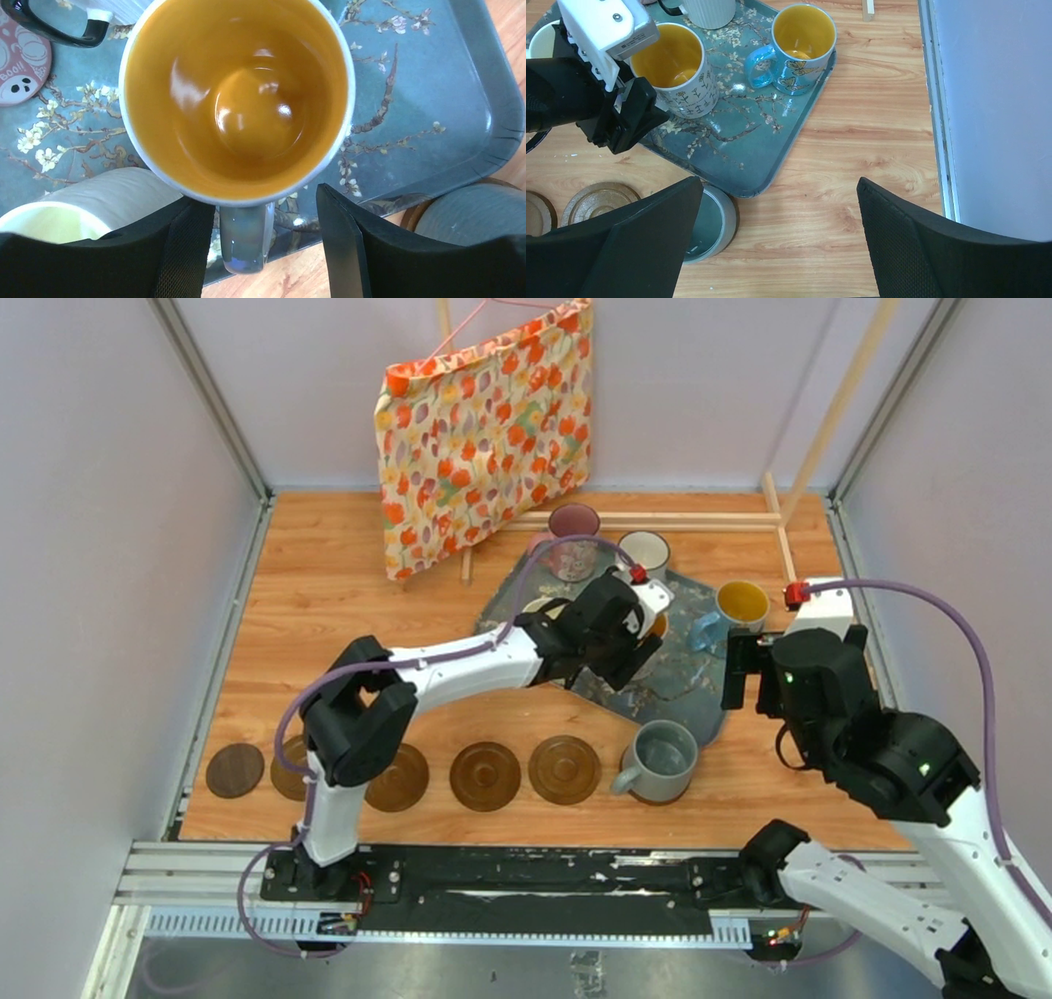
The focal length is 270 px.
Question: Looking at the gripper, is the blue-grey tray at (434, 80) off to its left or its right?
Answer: right

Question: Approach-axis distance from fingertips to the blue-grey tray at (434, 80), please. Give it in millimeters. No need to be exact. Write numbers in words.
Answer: ninety-six millimetres

